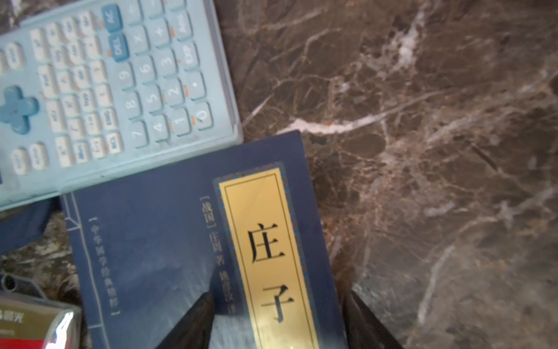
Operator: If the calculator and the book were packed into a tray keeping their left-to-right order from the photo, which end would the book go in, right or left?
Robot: Right
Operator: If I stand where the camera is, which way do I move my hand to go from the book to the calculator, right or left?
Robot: Left
